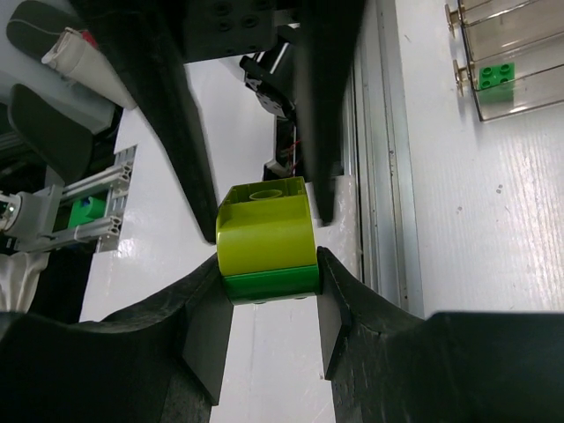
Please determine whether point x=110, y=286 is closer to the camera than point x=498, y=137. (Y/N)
N
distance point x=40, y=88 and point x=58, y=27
43.1cm
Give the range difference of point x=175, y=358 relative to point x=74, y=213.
-74.4cm
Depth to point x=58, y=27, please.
234.2cm
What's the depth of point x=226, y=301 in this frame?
11.7cm
